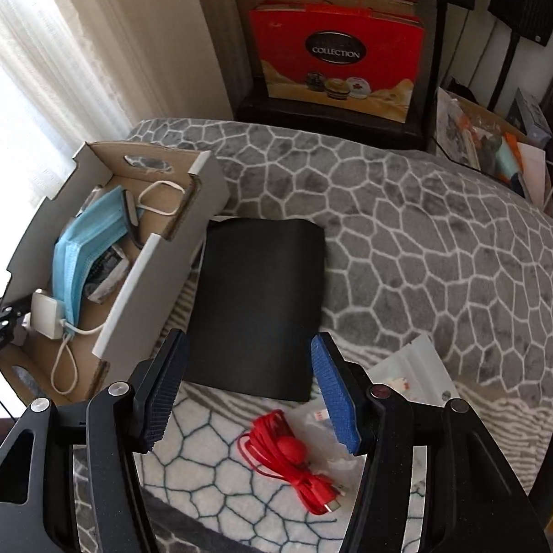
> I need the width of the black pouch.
about 10.0 centimetres
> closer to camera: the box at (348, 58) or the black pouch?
the black pouch
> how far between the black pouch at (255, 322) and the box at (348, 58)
about 52.0 centimetres
